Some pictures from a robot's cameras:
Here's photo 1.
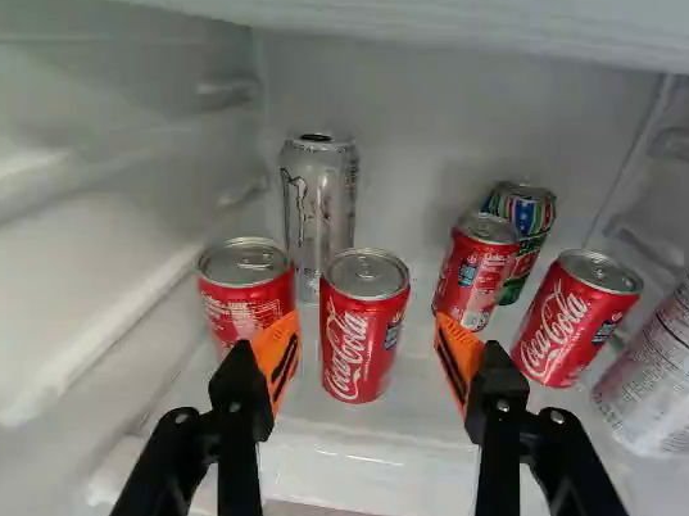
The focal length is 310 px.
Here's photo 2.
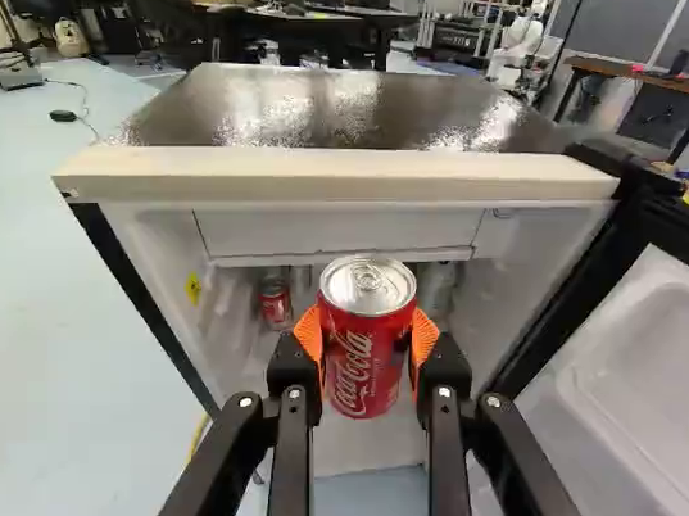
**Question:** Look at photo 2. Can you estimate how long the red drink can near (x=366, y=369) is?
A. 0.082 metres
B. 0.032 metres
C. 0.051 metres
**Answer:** A. 0.082 metres

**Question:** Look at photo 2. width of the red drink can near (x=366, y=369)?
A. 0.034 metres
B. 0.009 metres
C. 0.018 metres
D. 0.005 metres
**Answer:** A. 0.034 metres

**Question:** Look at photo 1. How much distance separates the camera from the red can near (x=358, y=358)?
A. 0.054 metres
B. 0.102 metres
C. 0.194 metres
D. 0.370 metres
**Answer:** C. 0.194 metres

